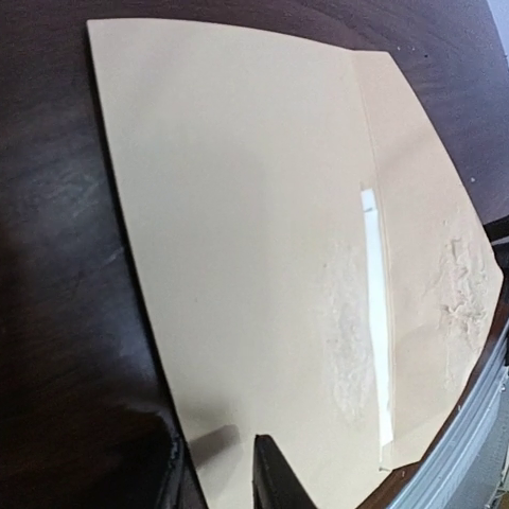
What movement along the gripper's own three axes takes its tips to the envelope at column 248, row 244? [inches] right: 0.3 inches, up: 2.0 inches, forward: 1.3 inches
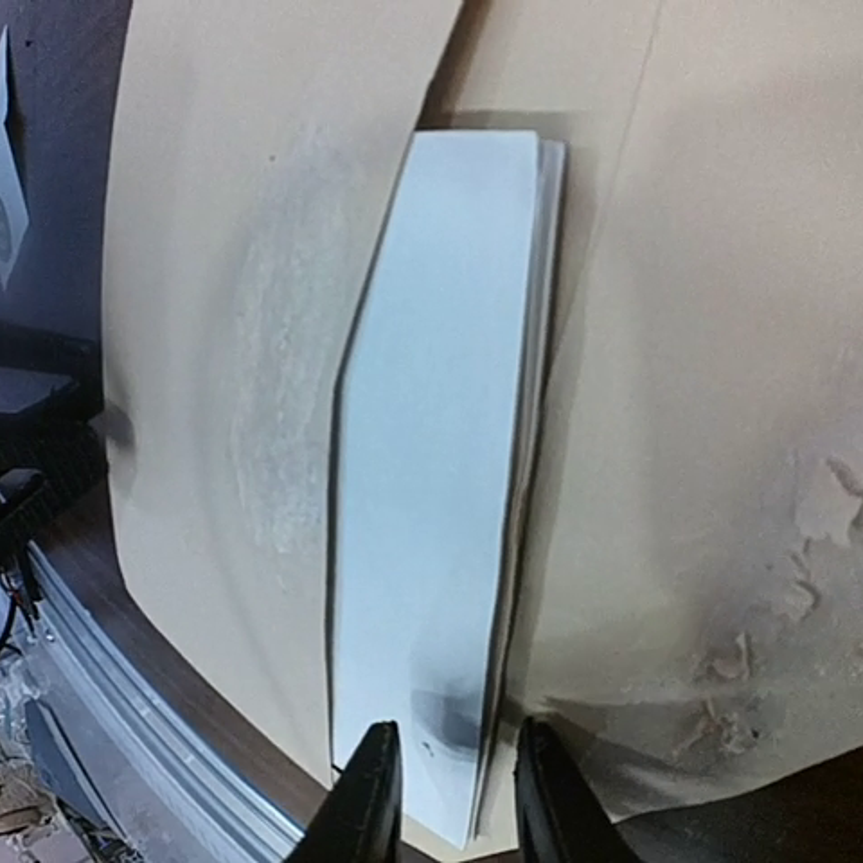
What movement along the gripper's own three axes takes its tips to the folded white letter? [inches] left: 0.2 inches, up: 2.0 inches, forward: 0.5 inches
